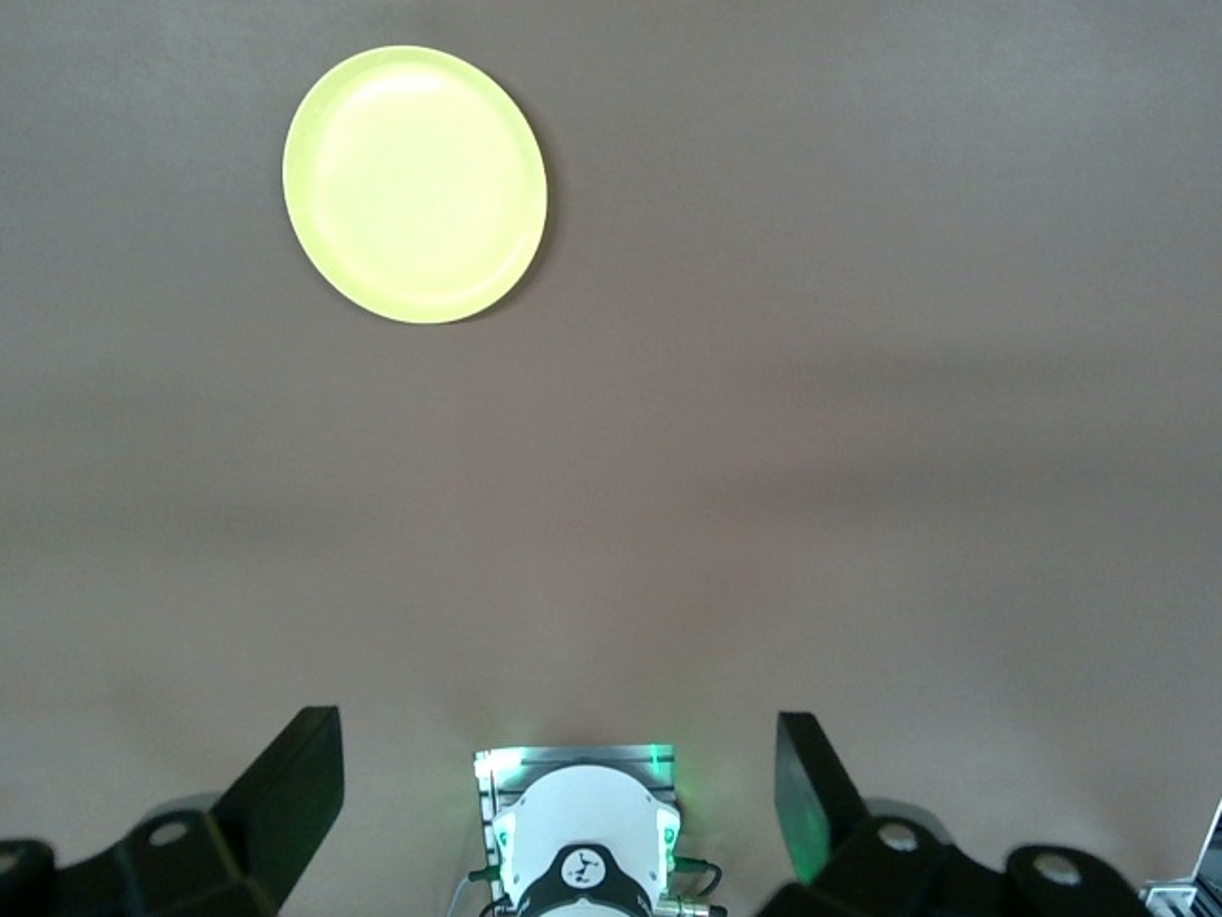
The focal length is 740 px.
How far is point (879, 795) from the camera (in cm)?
75.1
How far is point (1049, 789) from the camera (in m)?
0.752
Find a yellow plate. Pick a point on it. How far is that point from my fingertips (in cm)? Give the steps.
Where the fingertips would meet: pixel (567, 730), depth ≈ 16.4 cm
Yellow plate: pixel (413, 161), depth ≈ 52.6 cm
Forward = object depth − fingertip depth = 52.6 − 16.4 = 36.2 cm
Right of the fingertips ≈ -13.4 cm
Down from the fingertips ≈ -27.4 cm
Total distance = √(forward² + right² + down²) = √(36.2² + (-13.4)² + (-27.4)²) = 47.3 cm
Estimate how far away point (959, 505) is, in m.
0.634
